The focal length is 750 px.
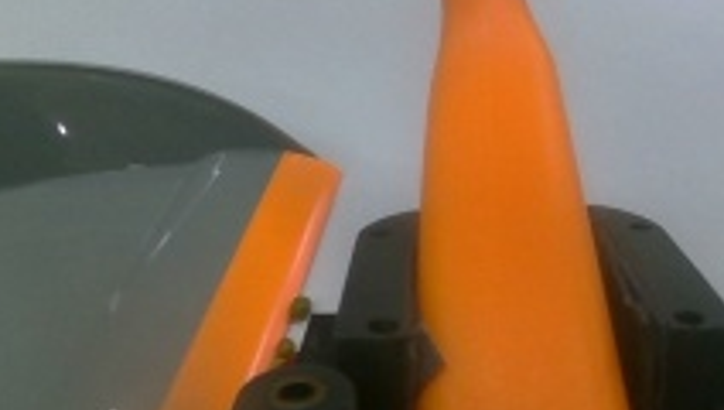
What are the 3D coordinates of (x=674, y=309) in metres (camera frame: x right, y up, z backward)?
(0.033, -0.011, -0.076)

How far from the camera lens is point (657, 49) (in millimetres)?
244

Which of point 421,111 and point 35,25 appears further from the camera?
point 35,25

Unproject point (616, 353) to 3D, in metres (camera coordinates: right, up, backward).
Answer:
(0.029, -0.017, -0.080)

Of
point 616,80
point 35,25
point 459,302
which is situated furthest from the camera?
point 35,25

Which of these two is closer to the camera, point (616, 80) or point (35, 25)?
point (616, 80)

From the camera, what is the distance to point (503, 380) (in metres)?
0.076

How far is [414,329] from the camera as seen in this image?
0.079 metres

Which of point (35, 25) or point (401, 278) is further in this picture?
point (35, 25)

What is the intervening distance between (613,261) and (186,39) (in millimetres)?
235

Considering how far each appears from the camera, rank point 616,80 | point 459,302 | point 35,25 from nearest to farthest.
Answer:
1. point 459,302
2. point 616,80
3. point 35,25

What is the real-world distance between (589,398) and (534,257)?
0.021 meters

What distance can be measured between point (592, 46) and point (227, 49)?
132 mm

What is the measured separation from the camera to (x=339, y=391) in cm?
7.0

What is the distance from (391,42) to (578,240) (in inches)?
7.47

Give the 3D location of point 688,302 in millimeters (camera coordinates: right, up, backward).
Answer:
(35, -11, -77)

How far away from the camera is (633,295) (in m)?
0.082

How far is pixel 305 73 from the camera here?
0.855ft

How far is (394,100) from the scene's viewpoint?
239mm

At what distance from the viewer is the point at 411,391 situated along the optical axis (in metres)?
0.077

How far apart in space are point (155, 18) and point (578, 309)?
265 mm

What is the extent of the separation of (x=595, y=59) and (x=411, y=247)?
0.169m

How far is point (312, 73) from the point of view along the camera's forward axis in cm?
26.0
